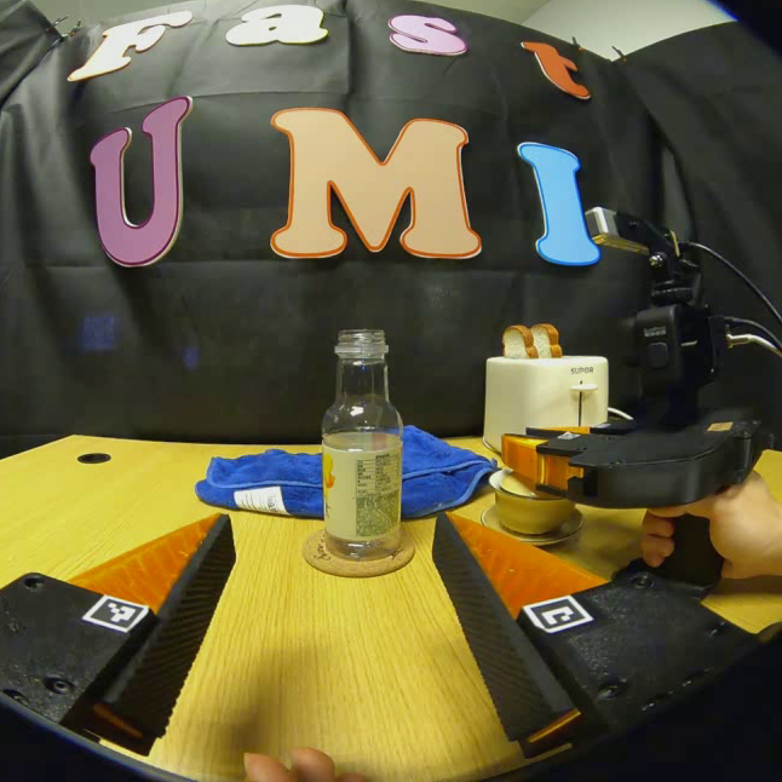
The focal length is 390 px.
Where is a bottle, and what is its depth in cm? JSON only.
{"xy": [361, 423], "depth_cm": 25.5}
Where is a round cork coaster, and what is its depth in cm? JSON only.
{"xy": [333, 565], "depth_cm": 25.6}
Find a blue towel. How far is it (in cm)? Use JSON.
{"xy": [269, 481], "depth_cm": 39.0}
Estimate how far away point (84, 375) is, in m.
0.59
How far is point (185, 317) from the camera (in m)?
0.59
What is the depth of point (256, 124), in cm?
55.7
